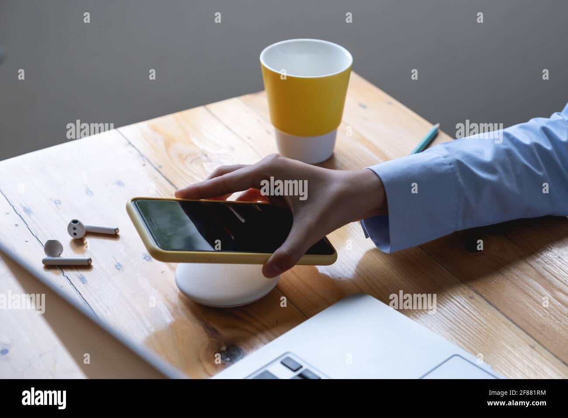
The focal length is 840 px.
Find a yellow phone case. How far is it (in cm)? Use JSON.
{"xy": [209, 255], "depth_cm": 60.4}
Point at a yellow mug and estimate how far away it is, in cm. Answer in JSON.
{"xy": [306, 95], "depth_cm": 77.5}
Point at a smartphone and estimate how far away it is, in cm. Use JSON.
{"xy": [216, 231], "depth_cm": 62.7}
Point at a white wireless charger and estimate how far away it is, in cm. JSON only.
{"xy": [223, 283], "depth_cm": 63.0}
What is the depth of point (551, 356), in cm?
59.6
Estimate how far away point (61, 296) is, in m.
0.639
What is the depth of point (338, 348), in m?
0.586
